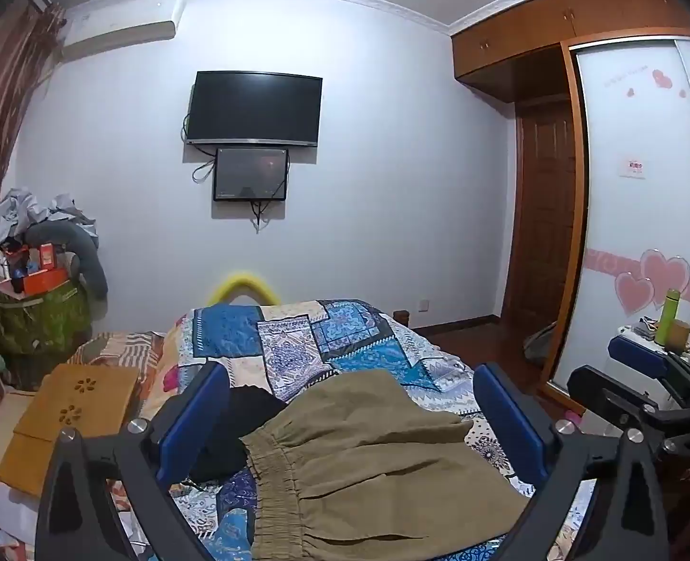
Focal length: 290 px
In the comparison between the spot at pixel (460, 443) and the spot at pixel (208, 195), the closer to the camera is the spot at pixel (460, 443).
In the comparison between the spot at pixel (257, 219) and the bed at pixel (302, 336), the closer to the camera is the bed at pixel (302, 336).
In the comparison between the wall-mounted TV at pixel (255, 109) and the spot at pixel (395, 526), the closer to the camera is the spot at pixel (395, 526).
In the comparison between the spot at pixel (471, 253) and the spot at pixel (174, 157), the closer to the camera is the spot at pixel (174, 157).
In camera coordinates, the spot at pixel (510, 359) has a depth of 167.6 cm.
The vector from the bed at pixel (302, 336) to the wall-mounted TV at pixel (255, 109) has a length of 105.6 cm.
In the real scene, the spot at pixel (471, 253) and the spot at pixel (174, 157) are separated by 191.0 cm, point to point.
